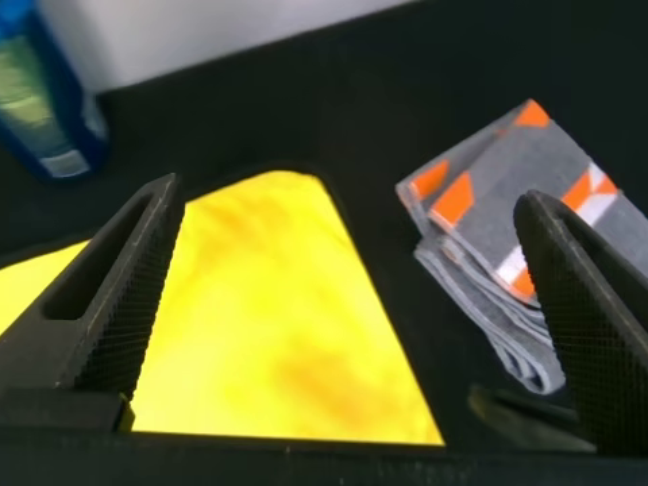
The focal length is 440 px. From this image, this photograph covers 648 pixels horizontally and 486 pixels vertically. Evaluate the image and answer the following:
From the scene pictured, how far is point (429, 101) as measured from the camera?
40.3 cm

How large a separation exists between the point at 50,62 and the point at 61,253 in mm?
131

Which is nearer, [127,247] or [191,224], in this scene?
[127,247]

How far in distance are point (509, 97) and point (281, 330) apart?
0.31 meters

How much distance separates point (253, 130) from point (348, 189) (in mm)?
93

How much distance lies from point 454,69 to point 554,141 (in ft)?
0.37

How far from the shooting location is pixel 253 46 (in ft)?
1.26

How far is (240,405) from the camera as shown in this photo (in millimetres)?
293

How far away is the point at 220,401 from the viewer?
29.1cm

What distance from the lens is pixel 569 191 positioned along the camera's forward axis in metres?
0.37

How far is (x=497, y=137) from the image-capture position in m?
0.40

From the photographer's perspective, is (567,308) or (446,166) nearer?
(567,308)

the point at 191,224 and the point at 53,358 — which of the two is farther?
the point at 191,224

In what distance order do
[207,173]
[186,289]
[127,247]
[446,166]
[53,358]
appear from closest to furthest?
[53,358], [127,247], [186,289], [207,173], [446,166]

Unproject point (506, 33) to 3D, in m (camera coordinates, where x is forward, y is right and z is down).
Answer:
(0.449, 0.186, -0.214)

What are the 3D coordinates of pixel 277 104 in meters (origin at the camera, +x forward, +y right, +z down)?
(0.371, -0.040, -0.119)

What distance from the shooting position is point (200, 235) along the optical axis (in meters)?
0.32

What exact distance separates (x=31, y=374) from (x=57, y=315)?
15 millimetres

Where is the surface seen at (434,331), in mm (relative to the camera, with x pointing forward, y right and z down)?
(343, 85, 69)

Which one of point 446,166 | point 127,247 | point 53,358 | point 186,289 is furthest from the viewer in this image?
point 446,166

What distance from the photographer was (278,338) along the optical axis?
1.020 ft

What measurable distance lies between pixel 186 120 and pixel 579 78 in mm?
389

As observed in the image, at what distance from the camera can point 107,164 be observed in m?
0.33
